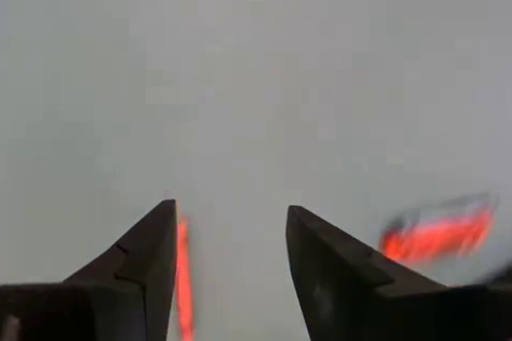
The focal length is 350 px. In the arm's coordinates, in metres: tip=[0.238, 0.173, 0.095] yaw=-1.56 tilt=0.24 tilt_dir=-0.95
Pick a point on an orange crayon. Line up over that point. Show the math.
Orange crayon: pixel (184, 278)
Where the gripper would land: (191, 157)
Offset right in the image: about -0.005 m
Offset up in the image: about -0.075 m
Image right, in the arm's axes = (cos(yaw), sin(yaw)) = (cos(-1.56), sin(-1.56)) = (0.011, -1.000)
Image up, in the arm's axes = (-sin(yaw), cos(yaw)) = (1.000, 0.011)
Move = offset right * image right + offset up * image up = -0.005 * (0.011, -1.000) + (-0.075) * (1.000, 0.011) = (-0.075, 0.004) m
Target = tip + move = (0.238, 0.173) + (-0.075, 0.004) = (0.163, 0.177) m
Length of the move = sqrt((-0.075)^2 + 0.004^2) = 0.075 m
Lined up before moving (within 0.02 m)? 0.075 >= 0.02, so no
